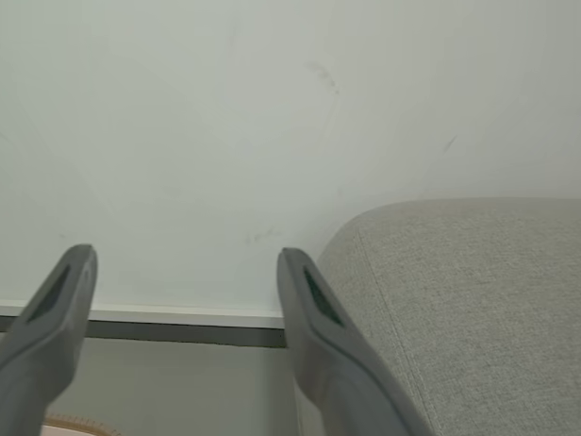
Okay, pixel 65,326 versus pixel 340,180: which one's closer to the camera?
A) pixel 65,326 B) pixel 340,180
A)
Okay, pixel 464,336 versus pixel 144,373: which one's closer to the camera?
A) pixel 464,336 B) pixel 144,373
A)
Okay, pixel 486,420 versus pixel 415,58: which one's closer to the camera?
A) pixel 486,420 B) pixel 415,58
A)
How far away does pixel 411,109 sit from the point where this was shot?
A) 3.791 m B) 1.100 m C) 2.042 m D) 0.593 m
D)
